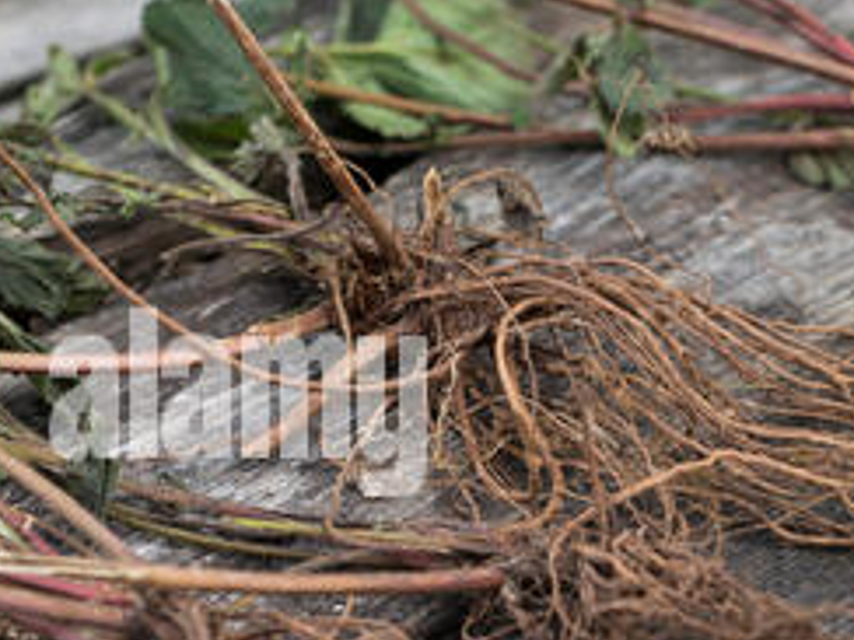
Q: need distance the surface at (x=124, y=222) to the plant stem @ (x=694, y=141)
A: 118 mm.
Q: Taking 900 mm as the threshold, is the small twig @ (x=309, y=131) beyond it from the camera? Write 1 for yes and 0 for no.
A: 0
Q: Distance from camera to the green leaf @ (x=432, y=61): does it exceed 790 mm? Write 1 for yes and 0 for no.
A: 0
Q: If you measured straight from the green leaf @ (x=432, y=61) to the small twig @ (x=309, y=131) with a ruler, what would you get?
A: 102 mm.
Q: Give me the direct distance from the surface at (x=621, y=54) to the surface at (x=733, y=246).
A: 46 mm.
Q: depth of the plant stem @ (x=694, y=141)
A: 471 mm.
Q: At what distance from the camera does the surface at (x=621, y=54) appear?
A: 468 mm.
